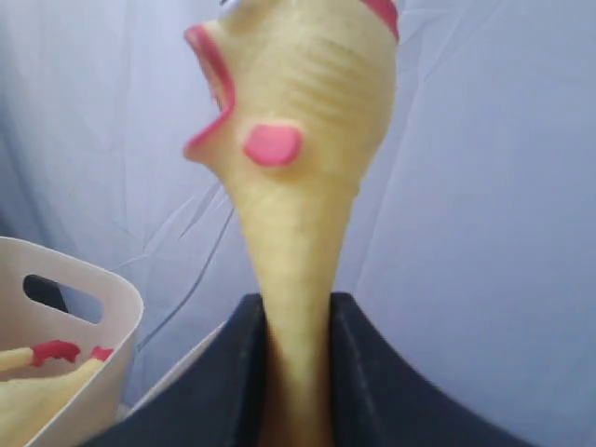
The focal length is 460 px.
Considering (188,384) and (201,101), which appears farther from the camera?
(201,101)

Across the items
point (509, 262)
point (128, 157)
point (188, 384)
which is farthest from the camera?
point (128, 157)

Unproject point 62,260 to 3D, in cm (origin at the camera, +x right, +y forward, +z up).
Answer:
(-18.7, 37.1, -4.5)

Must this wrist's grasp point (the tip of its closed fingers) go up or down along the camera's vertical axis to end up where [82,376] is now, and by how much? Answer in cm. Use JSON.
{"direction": "down", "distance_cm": 7.0}

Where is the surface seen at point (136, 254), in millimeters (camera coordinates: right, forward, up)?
(-190, 547, -61)

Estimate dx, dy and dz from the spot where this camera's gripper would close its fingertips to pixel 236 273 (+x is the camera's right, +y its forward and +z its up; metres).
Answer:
(-0.066, 0.386, -0.045)

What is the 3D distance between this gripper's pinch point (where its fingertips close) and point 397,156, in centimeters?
31.8

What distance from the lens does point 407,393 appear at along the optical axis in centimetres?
7.1

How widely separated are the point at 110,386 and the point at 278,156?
0.812 ft

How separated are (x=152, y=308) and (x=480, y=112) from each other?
427 mm

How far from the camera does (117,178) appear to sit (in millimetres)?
524

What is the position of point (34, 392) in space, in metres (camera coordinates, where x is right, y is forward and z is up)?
(-0.140, 0.247, -0.101)

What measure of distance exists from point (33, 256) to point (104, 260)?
197mm

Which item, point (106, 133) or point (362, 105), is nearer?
point (362, 105)

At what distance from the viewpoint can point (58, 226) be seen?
22.85 inches

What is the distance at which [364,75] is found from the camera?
0.344 ft

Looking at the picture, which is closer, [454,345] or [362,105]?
[362,105]

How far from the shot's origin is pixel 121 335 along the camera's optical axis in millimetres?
352

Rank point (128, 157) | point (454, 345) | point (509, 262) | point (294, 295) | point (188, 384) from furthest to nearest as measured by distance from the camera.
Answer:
point (128, 157)
point (454, 345)
point (509, 262)
point (294, 295)
point (188, 384)

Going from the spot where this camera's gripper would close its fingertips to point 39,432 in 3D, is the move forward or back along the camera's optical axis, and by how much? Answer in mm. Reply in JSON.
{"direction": "forward", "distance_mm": 105}

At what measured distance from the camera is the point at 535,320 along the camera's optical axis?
42.2 cm

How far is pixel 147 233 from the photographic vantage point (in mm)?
531

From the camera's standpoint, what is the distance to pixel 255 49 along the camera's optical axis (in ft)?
0.335

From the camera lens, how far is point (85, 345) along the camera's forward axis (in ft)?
1.229

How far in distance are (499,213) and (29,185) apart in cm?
54.3

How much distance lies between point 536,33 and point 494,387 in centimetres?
32.6

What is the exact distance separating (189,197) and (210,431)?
17.70 inches
